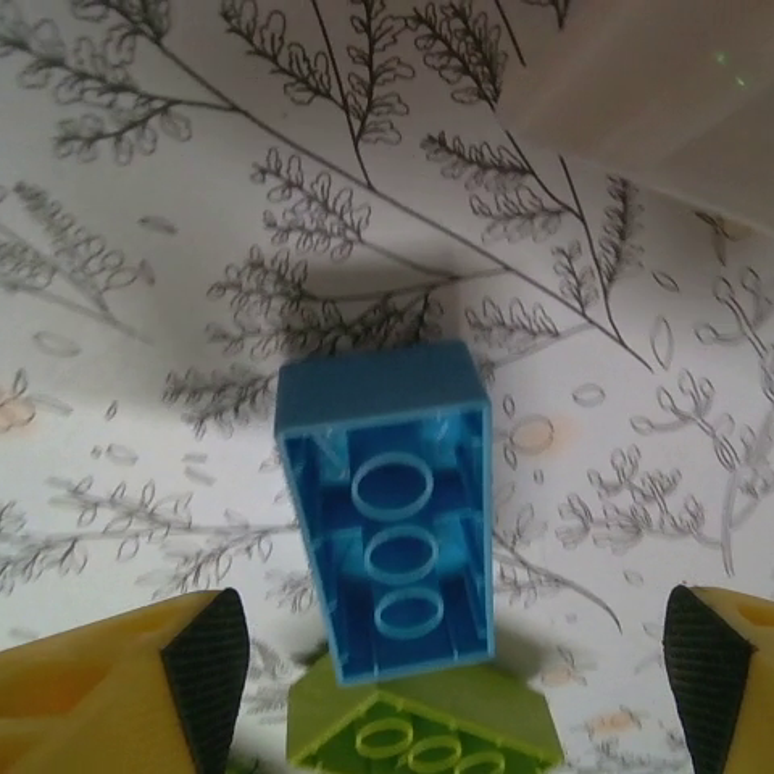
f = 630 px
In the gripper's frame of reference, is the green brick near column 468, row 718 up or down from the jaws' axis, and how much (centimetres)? 5.8 centimeters down
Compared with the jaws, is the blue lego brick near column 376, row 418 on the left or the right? left
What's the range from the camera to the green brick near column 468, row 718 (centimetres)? 14.2 centimeters
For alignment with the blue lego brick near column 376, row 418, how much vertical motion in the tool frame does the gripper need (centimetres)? 2.8 centimeters up
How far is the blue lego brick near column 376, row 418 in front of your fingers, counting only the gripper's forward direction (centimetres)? 1.1 centimeters
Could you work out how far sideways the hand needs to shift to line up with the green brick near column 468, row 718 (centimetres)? 0.4 centimeters to the right
